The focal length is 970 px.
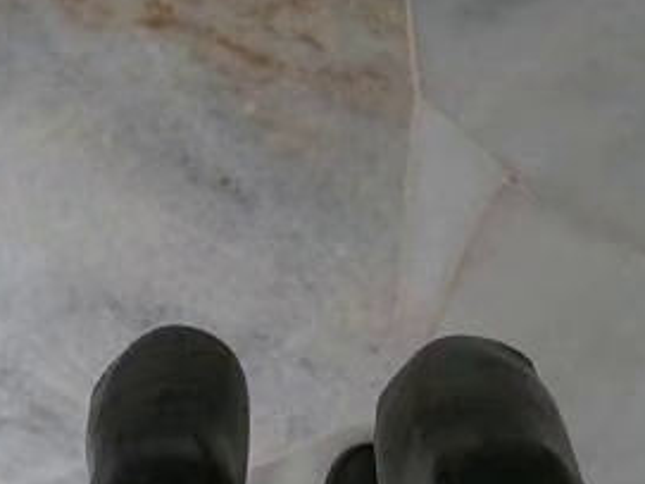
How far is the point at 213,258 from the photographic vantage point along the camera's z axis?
64.5cm

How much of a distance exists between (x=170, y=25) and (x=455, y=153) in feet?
0.69

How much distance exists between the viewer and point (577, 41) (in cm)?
68.2

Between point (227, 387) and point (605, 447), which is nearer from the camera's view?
point (227, 387)

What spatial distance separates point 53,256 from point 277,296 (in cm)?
15.2

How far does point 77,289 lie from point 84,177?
0.07 metres

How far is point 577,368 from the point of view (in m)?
0.65

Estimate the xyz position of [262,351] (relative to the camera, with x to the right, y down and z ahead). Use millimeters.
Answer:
(-39, 73, 638)

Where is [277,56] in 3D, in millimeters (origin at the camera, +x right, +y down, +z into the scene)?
(-31, -123, 668)

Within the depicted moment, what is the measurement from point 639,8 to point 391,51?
0.17 metres

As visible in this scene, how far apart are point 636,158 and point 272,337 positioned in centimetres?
27.1

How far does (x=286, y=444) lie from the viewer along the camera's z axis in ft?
2.06

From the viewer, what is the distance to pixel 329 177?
0.66 metres

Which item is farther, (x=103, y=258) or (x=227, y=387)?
(x=103, y=258)

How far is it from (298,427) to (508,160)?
0.742 ft

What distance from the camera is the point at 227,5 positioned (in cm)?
67.0

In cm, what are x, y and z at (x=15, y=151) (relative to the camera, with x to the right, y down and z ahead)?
(-20.6, -6.1, 64.7)

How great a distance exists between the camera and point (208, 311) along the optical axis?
640 mm

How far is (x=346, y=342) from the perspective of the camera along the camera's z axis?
642mm

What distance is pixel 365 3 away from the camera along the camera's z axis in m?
0.68
